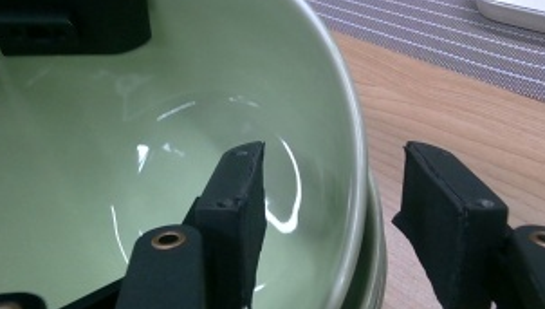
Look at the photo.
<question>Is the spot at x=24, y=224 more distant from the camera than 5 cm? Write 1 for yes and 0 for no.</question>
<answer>1</answer>
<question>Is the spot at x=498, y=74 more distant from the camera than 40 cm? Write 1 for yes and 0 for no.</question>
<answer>0</answer>
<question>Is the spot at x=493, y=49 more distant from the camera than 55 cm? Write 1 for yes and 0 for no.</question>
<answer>0</answer>
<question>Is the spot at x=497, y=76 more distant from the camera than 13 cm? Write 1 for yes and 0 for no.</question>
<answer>1</answer>
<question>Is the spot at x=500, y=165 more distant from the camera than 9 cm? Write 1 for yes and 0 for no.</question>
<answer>1</answer>
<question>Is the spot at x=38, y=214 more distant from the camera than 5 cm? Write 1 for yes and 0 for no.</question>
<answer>1</answer>
